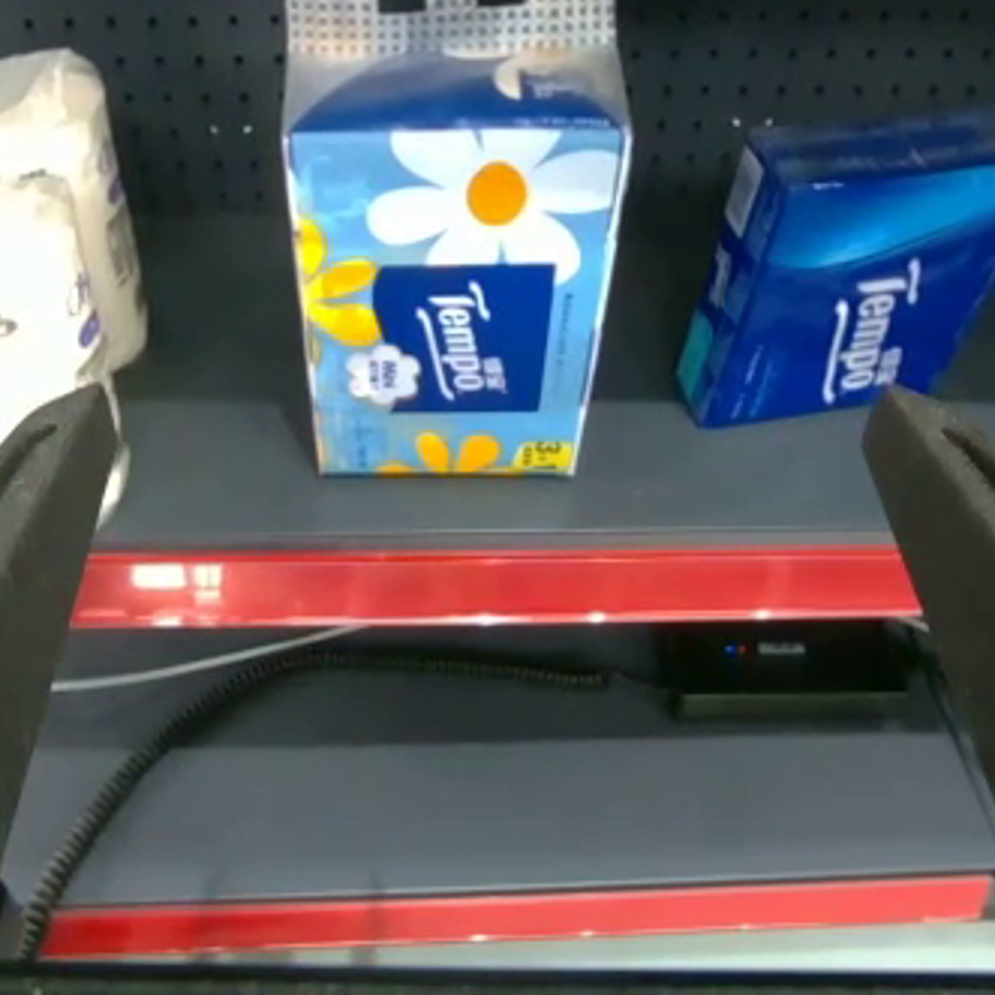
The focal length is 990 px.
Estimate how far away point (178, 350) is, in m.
0.584
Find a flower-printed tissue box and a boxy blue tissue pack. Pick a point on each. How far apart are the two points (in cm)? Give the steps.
Flower-printed tissue box: at (455, 148), depth: about 38.1 cm
Boxy blue tissue pack: at (882, 211), depth: about 45.1 cm
Difference across the image: about 19.9 cm
Depth difference = 45.1 - 38.1 = 7.0 cm
Distance = sqrt(difference across the image^2 + depth difference^2) = sqrt(19.9^2 + 7.0^2) = 21.1 cm
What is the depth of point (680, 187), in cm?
67.0
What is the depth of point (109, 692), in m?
0.863
